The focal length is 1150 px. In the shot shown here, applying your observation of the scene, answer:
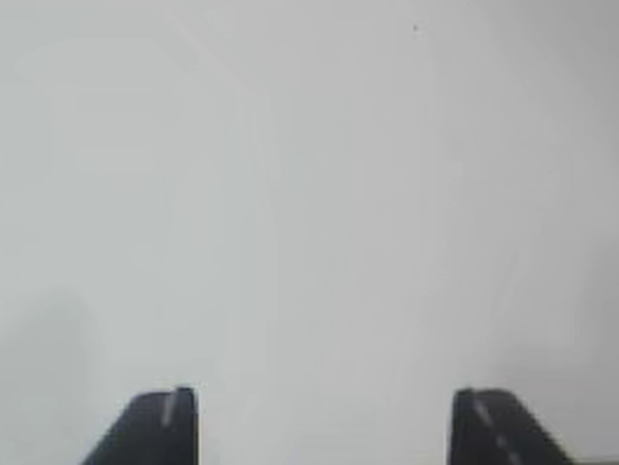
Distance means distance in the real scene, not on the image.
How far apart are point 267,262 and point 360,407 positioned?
0.199 feet

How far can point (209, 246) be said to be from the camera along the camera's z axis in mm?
394

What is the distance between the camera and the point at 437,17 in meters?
0.45

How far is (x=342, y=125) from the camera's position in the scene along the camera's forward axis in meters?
0.42

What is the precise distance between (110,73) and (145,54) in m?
0.02

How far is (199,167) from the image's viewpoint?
41.2 centimetres

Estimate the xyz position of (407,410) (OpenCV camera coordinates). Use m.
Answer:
(0.030, 0.055, 0.359)

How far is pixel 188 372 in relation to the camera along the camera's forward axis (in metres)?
0.37

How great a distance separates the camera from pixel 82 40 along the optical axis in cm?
44.8

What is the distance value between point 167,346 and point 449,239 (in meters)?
0.10

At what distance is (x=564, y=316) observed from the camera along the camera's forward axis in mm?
372

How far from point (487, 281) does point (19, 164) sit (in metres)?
0.17

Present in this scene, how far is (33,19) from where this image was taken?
0.46 m

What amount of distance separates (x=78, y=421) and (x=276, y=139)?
124 millimetres

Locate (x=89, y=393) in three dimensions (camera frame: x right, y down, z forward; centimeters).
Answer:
(-7.0, 5.1, 36.7)

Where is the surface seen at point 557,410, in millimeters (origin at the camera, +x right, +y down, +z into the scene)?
(76, 54, 356)

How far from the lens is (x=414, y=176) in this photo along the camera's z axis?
15.95 inches
